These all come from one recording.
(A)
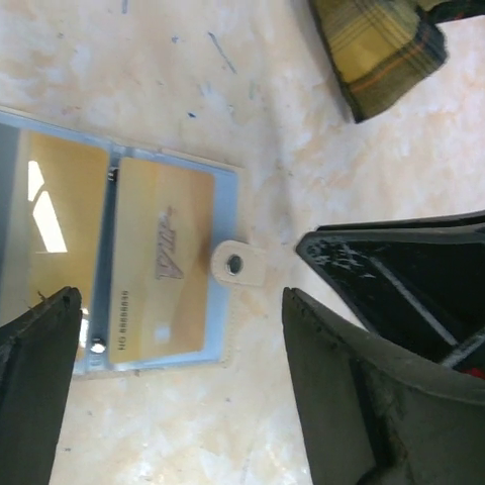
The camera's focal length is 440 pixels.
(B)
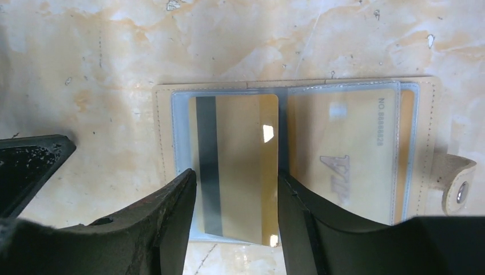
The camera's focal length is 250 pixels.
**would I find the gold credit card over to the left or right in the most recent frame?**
right

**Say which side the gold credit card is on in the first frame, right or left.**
left

